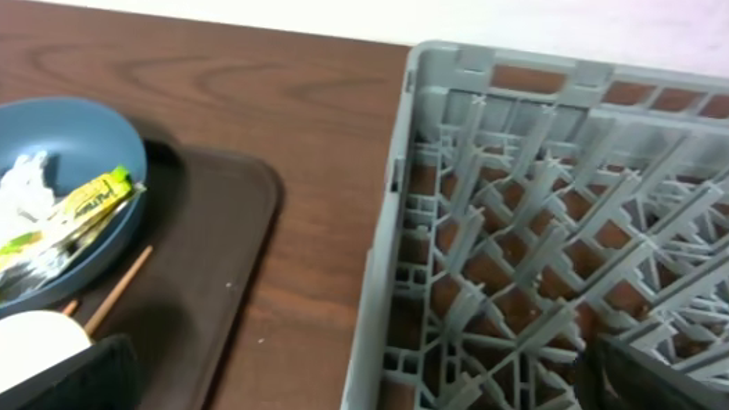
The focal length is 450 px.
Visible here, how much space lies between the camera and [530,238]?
1.229 ft

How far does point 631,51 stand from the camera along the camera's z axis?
498 millimetres

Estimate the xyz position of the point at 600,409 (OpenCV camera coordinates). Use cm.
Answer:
(4.5, 3.9, 8.7)

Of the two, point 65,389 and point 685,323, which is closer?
point 65,389

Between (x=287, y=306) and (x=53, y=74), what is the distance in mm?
385

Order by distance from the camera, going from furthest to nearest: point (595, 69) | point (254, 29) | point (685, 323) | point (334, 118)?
point (254, 29)
point (334, 118)
point (595, 69)
point (685, 323)

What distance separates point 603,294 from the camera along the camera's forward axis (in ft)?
1.109

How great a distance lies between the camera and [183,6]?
0.535 metres

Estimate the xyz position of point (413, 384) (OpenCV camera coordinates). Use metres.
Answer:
(0.033, 0.121, 0.302)

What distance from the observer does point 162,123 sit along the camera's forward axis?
0.445 metres

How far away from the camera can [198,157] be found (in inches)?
16.26

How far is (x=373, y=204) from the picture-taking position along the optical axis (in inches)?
15.87

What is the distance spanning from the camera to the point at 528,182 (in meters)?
0.406

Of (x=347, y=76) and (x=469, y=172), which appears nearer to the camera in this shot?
(x=469, y=172)

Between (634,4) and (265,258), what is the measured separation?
1.437 feet

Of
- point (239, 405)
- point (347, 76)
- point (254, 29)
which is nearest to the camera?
point (239, 405)

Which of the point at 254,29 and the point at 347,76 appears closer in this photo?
the point at 347,76

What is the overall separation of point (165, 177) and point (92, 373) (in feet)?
1.197

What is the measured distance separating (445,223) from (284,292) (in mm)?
144

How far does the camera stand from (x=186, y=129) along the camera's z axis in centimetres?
44.3

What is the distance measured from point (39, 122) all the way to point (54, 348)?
0.252 metres

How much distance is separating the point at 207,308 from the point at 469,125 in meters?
0.278

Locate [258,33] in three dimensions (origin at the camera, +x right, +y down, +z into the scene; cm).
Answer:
(-12.7, -20.5, 53.5)
